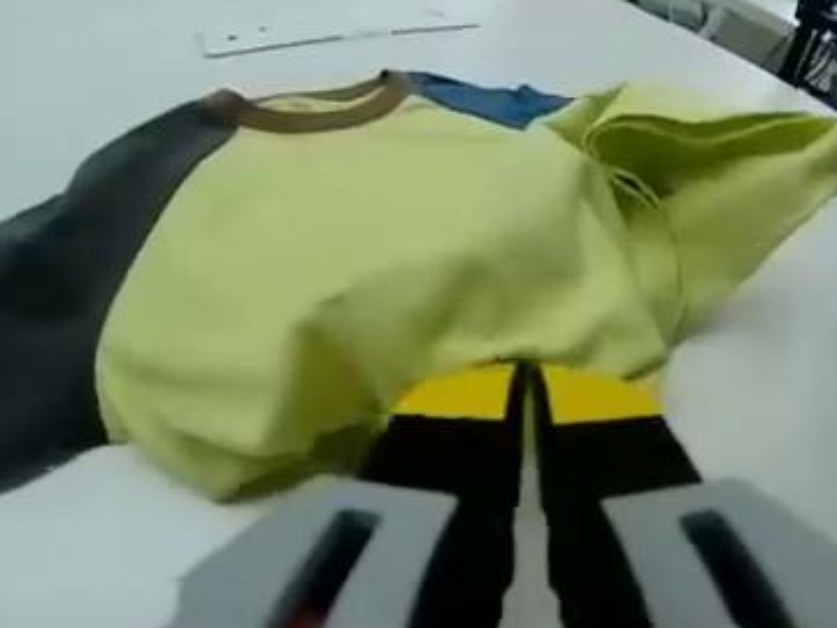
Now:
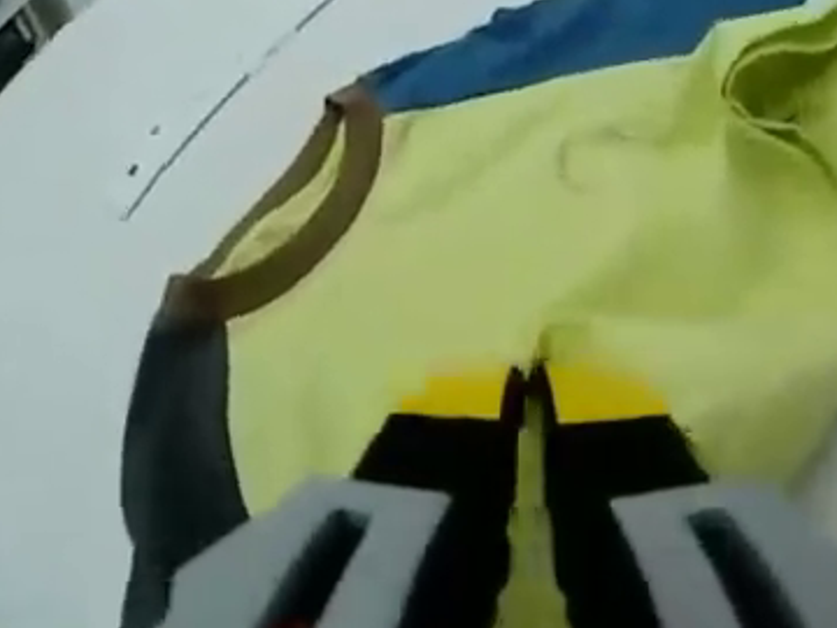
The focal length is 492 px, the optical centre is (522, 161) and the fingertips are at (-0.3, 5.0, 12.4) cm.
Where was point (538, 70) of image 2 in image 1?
[523, 123]
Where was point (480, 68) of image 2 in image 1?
[490, 105]
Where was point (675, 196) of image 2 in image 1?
[536, 198]
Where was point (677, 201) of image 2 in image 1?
[535, 202]
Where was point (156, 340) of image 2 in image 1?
[191, 108]
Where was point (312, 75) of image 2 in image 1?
[384, 59]
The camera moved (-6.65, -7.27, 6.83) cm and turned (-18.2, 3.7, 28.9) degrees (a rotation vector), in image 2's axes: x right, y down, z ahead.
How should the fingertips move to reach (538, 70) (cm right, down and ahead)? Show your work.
In image 1: (523, 123)
Lens distortion: small
Corrected for the turn = (523, 123) rotated by (18.2, -3.7, -28.9) degrees = (430, -24)
Shift in x = 430 − 538 = -108 px
Pixels from centre = 430 − 522 = -92 px
Depth = (focal length × move right − pixels from centre × move ahead) / shift = (492 × (-6.65) − (-92) × 6.83) / (-108) = (-3271.8 − (-628.36)) / (-108) = -2643.44 / (-108) = 24.5 cm
Right of the camera = (x − centre x) × depth / focal length = (538 − 522) × 24.5 / 492 = 0.8 cm
Down from the camera = (y − centre y) × depth / focal length = (70 − 161) × 24.5 / 492 = -4.5 cm
Offset = (right, down, depth) − fingertips = (0.8, -4.5, 24.5) − (-0.3, 5.0, 12.4) = (1.1, -9.5, 12.1) cm
Between the fingers? no
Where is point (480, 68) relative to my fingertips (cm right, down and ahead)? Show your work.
In image 1: (490, 105)
Lens distortion: small
Corrected for the turn = (490, 105) rotated by (18.2, -3.7, -28.9) degrees = (388, -25)
Shift in y = -25 − 68 = -93 px
Pixels from centre = -25 − 161 = -186 px
Depth = (focal length × move down − pixels from centre × move ahead) / shift = (492 × (-7.27) − (-186) × 6.83) / (-93) = (-3576.84 − (-1270.38)) / (-93) = -2306.46 / (-93) = 24.8 cm
Right of the camera = (x − centre x) × depth / focal length = (480 − 522) × 24.8 / 492 = -2.1 cm
Down from the camera = (y − centre y) × depth / focal length = (68 − 161) × 24.8 / 492 = -4.7 cm
Offset = (right, down, depth) − fingertips = (-2.1, -4.7, 24.8) − (-0.3, 5.0, 12.4) = (-1.8, -9.7, 12.4) cm
Between the fingers? no
